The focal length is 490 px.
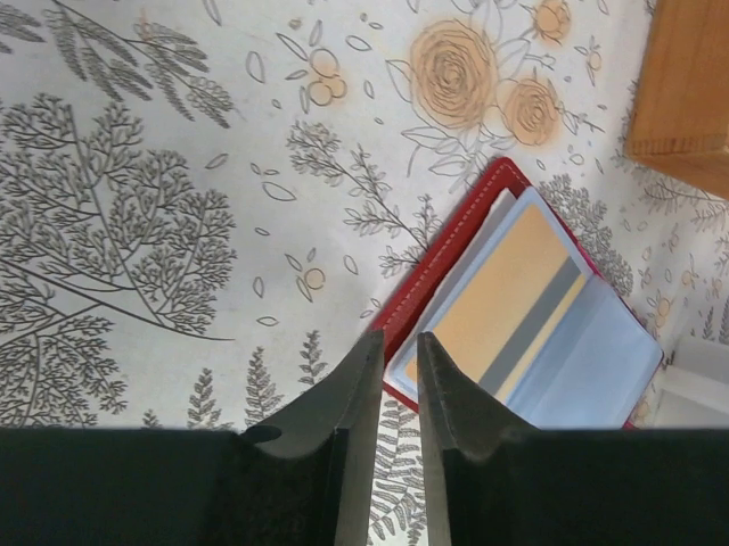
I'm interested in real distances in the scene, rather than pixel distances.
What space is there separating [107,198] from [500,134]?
0.467 feet

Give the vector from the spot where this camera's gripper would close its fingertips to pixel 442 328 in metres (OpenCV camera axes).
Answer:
(0.019, 0.001, 0.036)

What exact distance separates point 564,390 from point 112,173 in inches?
7.84

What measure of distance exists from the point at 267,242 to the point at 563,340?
138 millimetres

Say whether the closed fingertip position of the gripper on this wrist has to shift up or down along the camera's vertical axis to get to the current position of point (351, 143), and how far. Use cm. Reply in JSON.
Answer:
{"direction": "up", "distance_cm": 6.5}

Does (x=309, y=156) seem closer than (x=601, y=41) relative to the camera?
Yes

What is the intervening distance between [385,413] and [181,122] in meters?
0.13

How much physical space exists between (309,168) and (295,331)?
0.184ft

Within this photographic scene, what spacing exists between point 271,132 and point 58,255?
0.07 meters

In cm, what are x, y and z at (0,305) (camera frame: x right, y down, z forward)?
(-9.7, 0.9, 13.9)

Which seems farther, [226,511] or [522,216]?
[522,216]

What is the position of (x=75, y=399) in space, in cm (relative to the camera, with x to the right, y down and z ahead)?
(-8.4, 3.7, 15.0)

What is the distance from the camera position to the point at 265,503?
4.1 centimetres

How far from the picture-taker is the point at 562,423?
0.22m

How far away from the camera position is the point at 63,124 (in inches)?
5.46

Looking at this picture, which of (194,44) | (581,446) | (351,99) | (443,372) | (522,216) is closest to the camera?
(581,446)

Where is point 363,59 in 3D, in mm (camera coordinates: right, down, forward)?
(0, -73, 169)

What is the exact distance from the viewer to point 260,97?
157 millimetres

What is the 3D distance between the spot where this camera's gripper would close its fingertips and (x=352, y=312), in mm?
37

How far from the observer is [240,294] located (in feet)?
0.54

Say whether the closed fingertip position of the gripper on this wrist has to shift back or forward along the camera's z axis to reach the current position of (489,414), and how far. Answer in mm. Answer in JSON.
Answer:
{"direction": "back", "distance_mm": 68}

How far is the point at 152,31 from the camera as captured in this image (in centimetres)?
14.3

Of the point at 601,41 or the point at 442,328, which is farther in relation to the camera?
the point at 601,41

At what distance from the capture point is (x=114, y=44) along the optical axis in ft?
0.46

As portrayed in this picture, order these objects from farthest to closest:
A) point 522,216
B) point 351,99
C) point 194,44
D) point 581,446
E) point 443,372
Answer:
point 522,216
point 351,99
point 194,44
point 443,372
point 581,446

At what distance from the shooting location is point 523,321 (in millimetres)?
203

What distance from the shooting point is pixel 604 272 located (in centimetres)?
23.4
